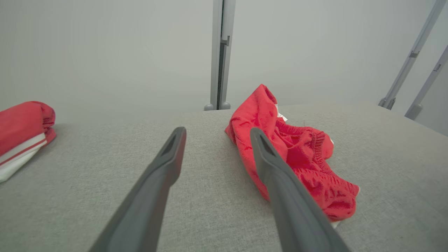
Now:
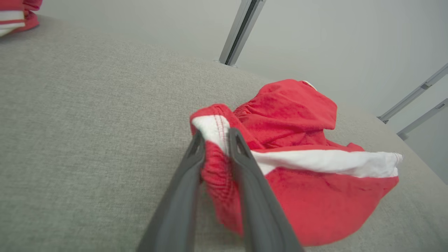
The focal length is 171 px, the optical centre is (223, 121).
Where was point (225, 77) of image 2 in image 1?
[211, 125]
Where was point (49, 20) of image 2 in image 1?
[64, 127]
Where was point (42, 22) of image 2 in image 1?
[59, 132]
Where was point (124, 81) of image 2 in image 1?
[128, 161]
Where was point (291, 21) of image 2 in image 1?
[260, 51]
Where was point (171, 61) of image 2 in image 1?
[163, 129]
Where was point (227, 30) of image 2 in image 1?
[208, 78]
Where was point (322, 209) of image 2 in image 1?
hidden
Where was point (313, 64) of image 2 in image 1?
[295, 77]
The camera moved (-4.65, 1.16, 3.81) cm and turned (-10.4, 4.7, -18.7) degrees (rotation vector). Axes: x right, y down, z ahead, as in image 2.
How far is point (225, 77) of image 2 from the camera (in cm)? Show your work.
Same point in image 1: (211, 125)
Lens distortion: small
With the camera's turn undone = (211, 125) rotated by (10.4, -4.7, 18.7) degrees = (201, 88)
Shift in x = 201 - 225 = -24 px
Pixels from centre = 201 - 223 = -22 px
Depth = (focal length · move right - pixels from centre · move ahead) / shift = (171 · (-4.65) - (-22) · 3.81) / (-24) = (-795.15 - (-83.82)) / (-24) = -711.33 / (-24) = 29.6 cm
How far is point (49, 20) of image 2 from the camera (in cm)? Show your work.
Same point in image 1: (64, 127)
Lens distortion: too large to triangulate
Depth ≈ 24.7 cm
